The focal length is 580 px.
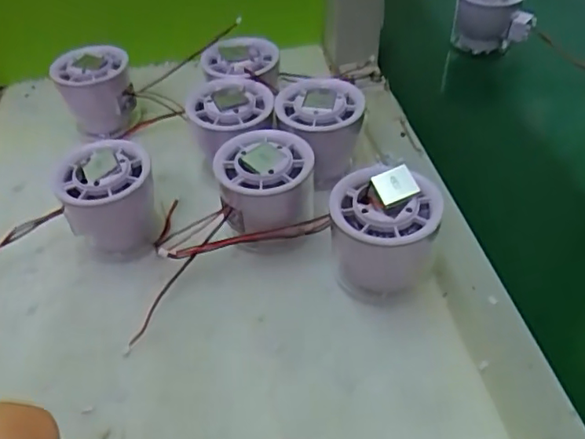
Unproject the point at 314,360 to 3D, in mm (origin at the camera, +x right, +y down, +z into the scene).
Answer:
(11, 71, 299)

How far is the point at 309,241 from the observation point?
346mm

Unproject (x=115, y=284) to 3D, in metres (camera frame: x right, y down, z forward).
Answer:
(-0.106, 0.039, 0.345)

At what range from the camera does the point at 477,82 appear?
0.575 meters

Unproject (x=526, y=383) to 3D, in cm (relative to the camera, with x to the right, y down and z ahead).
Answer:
(11.7, 8.2, 29.9)

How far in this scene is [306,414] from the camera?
280 mm

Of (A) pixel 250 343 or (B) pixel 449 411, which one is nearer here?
(B) pixel 449 411

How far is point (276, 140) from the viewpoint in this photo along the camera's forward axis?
353 millimetres

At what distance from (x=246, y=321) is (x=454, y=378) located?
0.111m

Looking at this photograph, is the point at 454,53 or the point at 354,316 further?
the point at 454,53

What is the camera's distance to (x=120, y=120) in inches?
17.88

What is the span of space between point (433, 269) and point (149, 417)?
17.3 centimetres

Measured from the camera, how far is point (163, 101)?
17.64 inches

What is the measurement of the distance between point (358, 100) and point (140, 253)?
16.9 cm

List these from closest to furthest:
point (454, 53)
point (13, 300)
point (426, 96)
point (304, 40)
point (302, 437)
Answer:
point (302, 437)
point (13, 300)
point (304, 40)
point (454, 53)
point (426, 96)

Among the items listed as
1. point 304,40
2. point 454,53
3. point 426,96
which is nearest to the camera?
point 304,40

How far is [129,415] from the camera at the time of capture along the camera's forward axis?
11.24 inches

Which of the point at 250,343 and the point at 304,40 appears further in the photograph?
the point at 304,40

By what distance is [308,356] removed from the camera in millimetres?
301

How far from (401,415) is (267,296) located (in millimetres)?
98

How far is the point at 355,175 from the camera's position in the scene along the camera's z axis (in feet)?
1.061

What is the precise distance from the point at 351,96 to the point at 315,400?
196 mm

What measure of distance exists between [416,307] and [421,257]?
0.031m
